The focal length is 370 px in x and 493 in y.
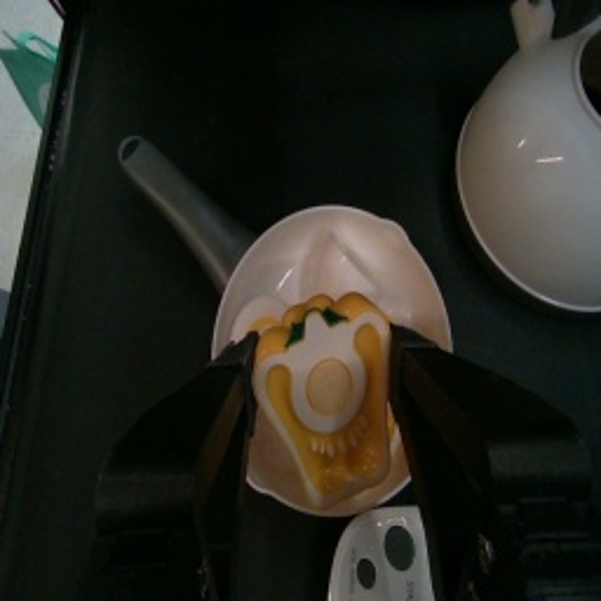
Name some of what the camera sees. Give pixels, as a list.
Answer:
- white teapot [552, 142]
- pan [355, 247]

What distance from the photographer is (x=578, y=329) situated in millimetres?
231

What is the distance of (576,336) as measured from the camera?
0.23 metres
